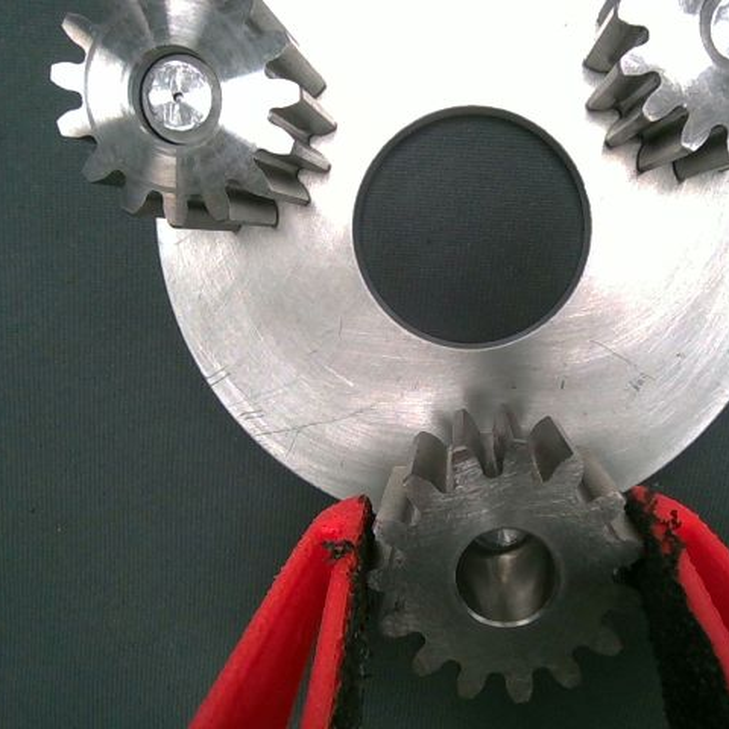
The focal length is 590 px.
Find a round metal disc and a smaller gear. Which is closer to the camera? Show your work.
Round metal disc: pixel (658, 334), depth ≈ 12.8 cm
Smaller gear: pixel (462, 585), depth ≈ 8.9 cm
Depths: 8.9 < 12.8
Answer: smaller gear
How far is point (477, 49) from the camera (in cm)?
11.7
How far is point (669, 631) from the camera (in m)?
0.076
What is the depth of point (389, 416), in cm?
13.3
